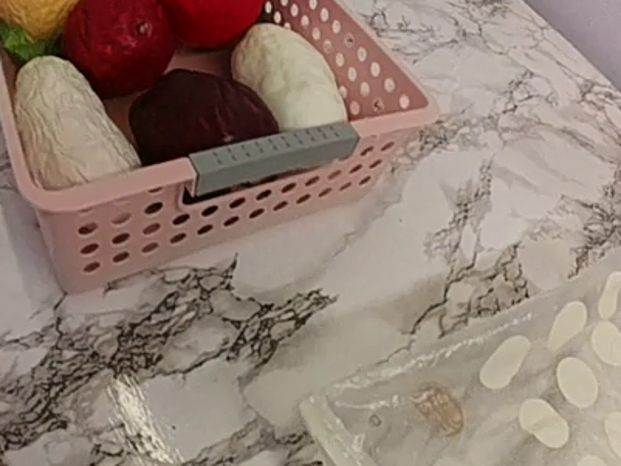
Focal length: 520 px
**Question:** How much more depth does point <477, 99> have than point <270, 342>? (in millimeters)
**Answer:** 198

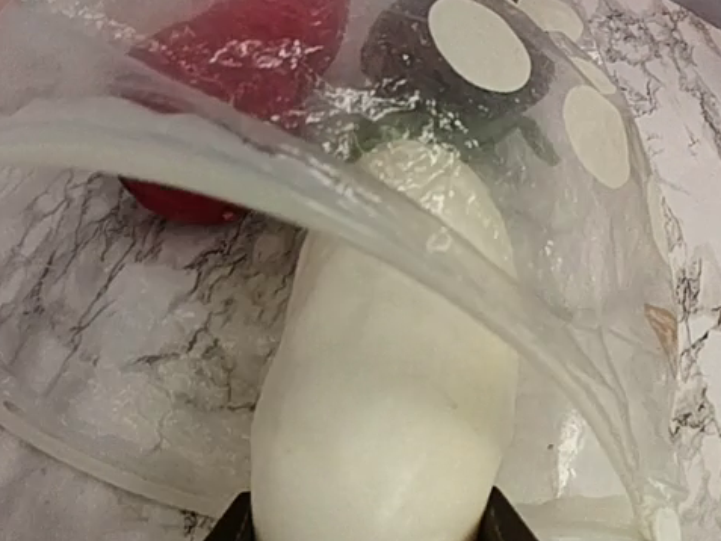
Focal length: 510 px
**Question:** How much more depth does point <674, 49> have than point <369, 15>? (in millimeters)
**Answer:** 260

